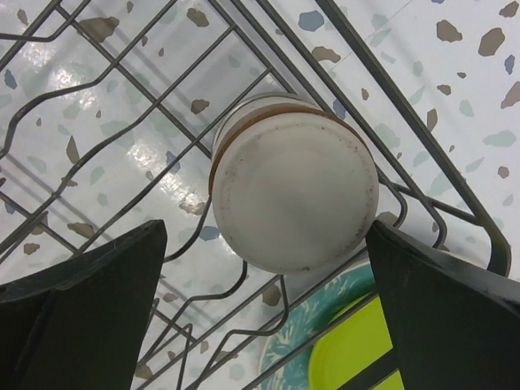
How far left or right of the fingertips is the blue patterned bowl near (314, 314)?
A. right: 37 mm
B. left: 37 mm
A.
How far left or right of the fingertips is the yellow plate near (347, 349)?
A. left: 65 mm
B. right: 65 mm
B.
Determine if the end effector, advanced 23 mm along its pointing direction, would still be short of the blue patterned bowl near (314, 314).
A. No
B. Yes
A.
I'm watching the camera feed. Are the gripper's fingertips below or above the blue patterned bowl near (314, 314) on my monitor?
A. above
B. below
A.
